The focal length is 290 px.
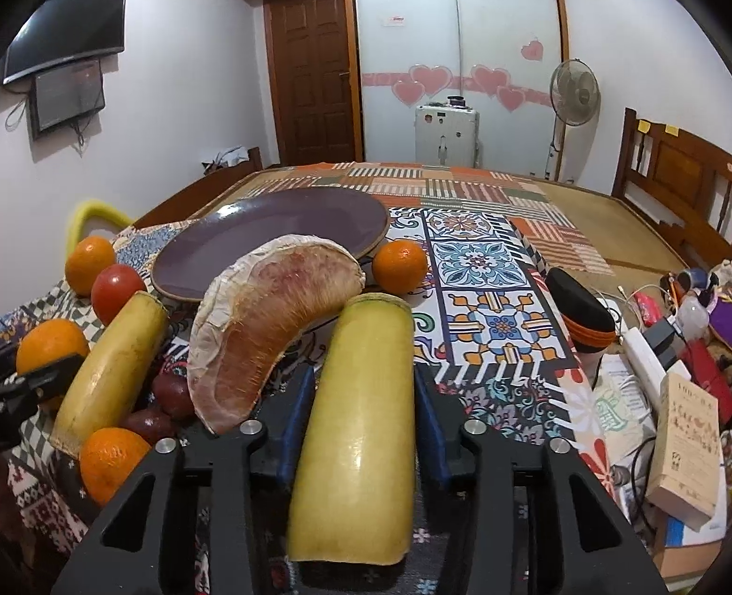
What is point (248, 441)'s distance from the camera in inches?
2.67

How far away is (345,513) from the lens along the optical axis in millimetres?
56

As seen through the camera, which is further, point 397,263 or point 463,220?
point 463,220

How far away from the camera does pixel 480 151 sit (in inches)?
69.43

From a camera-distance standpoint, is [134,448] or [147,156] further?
[147,156]

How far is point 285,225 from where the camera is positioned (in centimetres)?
24.6

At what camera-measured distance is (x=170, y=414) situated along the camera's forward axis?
3.95 inches

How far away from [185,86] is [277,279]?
2.07m

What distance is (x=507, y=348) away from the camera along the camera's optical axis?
13.8 centimetres

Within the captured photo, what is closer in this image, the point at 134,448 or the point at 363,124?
the point at 134,448

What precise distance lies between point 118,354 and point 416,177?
3.525 ft

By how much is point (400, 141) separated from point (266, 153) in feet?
4.65

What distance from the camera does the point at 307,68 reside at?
78.09 inches

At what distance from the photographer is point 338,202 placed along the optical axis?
257 millimetres

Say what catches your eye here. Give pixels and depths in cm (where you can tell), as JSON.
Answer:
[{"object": "wooden bed", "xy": [580, 211], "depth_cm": 81.1}, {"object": "pomelo wedge", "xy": [269, 329], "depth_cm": 11.7}, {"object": "box", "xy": [688, 445]}]

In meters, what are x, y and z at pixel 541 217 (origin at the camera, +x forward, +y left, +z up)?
(0.741, -0.532, 0.245)

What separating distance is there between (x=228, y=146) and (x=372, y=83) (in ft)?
3.87

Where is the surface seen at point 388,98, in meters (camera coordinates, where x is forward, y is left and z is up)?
(1.661, -0.159, 1.369)
